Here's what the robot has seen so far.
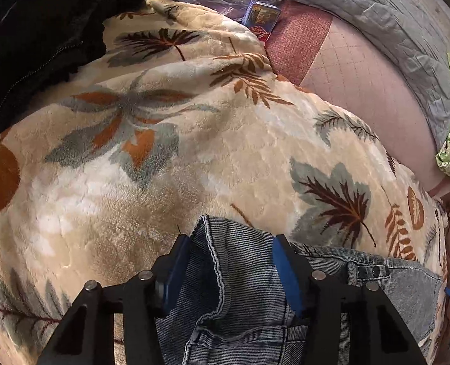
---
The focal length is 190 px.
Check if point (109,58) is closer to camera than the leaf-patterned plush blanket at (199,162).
No.
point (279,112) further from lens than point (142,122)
Yes.
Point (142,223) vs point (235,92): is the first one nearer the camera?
Yes.
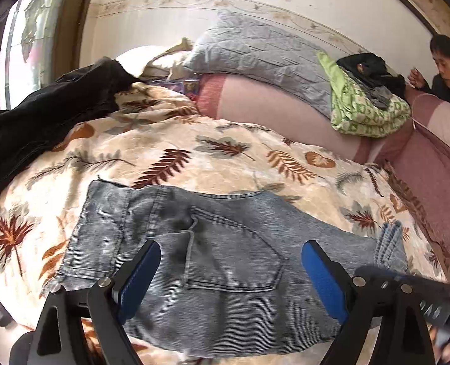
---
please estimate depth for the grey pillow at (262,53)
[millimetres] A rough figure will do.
Approx. 569 millimeters.
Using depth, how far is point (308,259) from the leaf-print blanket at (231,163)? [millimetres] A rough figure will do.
Approx. 328 millimeters.
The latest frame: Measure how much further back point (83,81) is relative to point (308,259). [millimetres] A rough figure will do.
Approx. 248 millimeters.
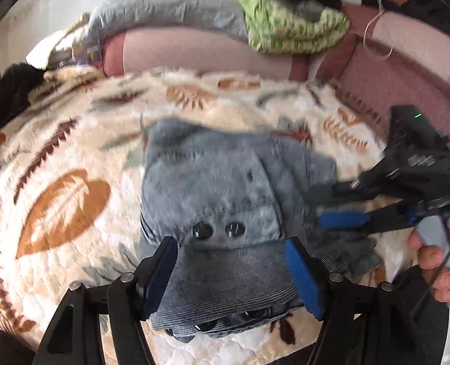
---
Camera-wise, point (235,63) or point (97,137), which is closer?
Point (97,137).
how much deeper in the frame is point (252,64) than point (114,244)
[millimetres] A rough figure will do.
Approx. 441 millimeters.
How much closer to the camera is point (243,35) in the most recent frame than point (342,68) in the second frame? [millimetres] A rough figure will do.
112 millimeters.
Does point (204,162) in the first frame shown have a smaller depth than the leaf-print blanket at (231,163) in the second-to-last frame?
Yes.
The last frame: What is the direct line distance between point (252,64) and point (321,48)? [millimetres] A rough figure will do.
Approx. 304 millimeters.
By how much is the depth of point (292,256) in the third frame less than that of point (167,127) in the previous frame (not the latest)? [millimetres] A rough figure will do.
390 millimeters.
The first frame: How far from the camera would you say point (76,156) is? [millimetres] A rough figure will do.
Approx. 122 millimeters.
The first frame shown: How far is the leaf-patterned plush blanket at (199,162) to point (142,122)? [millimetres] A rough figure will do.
Approx. 65 millimeters.
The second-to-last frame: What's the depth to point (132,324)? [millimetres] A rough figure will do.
Approx. 107 millimeters.
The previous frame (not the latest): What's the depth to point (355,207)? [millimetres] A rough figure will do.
Approx. 393 millimeters.
